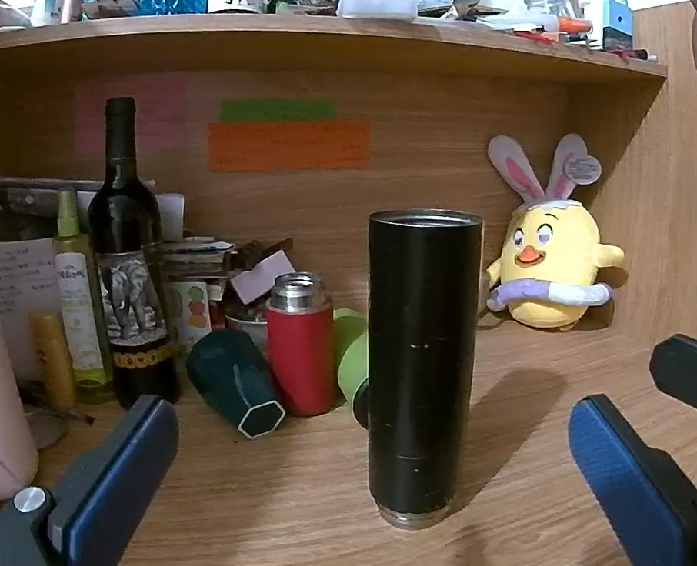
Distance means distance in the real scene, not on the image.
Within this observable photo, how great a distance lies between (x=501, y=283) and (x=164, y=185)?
0.479 m

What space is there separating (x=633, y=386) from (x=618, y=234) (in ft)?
0.756

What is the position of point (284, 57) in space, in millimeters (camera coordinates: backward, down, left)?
(-471, -245, 73)

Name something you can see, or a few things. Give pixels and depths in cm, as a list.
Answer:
- cluttered shelf [298, 30]: 34.7 cm
- red flask [302, 345]: 41.4 cm
- dark green cup [237, 384]: 39.7 cm
- wine bottle [129, 268]: 38.6 cm
- tall black cylindrical cup [421, 368]: 25.4 cm

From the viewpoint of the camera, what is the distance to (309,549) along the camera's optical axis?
27.8cm

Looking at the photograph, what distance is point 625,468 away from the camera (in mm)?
78

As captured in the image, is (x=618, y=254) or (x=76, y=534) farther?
(x=618, y=254)

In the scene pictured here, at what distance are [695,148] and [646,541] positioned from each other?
544 millimetres

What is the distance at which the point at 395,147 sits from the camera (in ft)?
2.038

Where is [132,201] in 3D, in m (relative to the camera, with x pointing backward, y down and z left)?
(-0.387, -0.071, 0.193)

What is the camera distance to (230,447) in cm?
39.0

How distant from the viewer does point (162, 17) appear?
1.035 feet

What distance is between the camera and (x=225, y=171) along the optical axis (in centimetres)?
57.6

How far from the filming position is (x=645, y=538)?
0.216 feet

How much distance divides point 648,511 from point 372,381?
214 mm

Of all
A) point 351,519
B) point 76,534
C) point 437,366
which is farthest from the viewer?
point 351,519

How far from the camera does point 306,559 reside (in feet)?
0.883

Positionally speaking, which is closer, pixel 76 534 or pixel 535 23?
pixel 76 534
